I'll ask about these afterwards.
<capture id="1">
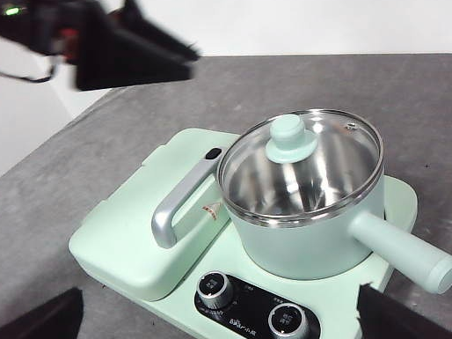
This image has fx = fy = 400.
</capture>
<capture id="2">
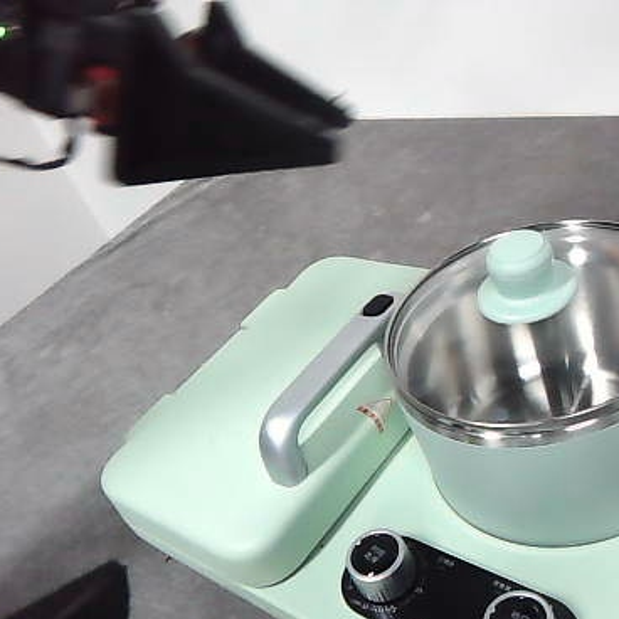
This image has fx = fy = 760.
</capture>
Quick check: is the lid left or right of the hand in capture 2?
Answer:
right
